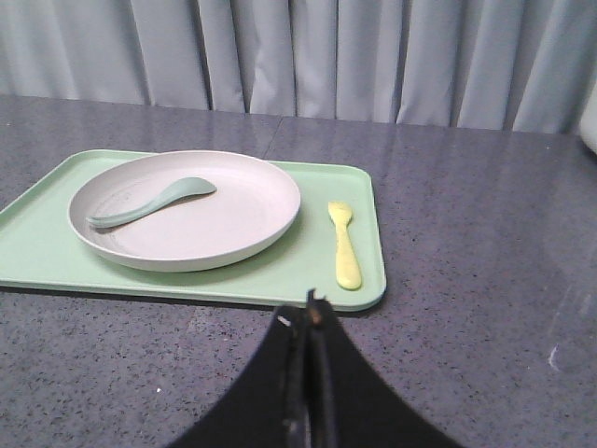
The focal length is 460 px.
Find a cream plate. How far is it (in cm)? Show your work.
Position in the image: (215, 231)
Endpoints: (68, 210), (297, 210)
Size in the image = 297 - 68 = 229 px
Actual size ~ 21.7 cm
Depth = focal length * actual size / size in the image = 460 * 21.7 / 229 = 43.6 cm
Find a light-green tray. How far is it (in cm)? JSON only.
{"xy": [42, 254], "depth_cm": 42.5}
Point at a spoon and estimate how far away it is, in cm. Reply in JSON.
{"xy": [185, 187], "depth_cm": 50.8}
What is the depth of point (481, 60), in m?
0.728
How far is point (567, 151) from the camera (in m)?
0.702
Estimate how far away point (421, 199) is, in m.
0.552
